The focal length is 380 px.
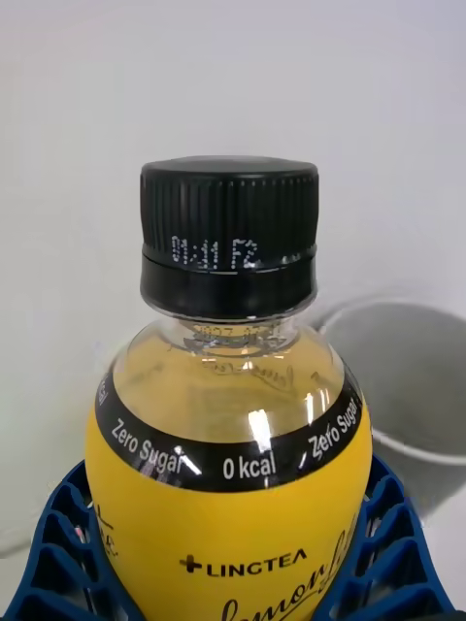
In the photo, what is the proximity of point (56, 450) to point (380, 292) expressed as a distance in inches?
15.74

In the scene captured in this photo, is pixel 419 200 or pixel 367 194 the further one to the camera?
pixel 419 200

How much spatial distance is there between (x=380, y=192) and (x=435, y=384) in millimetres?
249

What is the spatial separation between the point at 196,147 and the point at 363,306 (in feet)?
0.848

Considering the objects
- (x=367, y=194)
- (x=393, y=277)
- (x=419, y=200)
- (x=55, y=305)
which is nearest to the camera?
(x=55, y=305)

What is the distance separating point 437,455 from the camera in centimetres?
32.0

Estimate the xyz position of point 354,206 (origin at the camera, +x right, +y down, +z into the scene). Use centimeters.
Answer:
(12.0, -10.4, 37.2)

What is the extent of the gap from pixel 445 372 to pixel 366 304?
0.130 metres

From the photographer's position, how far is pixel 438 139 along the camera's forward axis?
38.4 cm

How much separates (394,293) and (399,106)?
8.01 inches

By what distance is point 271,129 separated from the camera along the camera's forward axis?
325 millimetres

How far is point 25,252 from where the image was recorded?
0.284 metres

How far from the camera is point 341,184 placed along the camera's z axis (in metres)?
0.360

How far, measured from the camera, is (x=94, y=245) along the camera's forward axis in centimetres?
29.8

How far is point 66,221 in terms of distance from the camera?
288mm

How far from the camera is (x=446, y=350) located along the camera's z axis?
0.449 meters

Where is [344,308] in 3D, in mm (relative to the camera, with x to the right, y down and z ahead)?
(129, -5, 438)

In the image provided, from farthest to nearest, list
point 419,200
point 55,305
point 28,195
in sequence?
point 419,200 → point 55,305 → point 28,195

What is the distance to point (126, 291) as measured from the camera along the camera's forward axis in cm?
31.9

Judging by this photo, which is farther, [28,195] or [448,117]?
[448,117]

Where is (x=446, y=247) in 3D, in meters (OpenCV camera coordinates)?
(0.259, -0.078, 0.458)

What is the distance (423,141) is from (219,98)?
0.215m

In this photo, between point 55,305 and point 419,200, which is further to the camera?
point 419,200
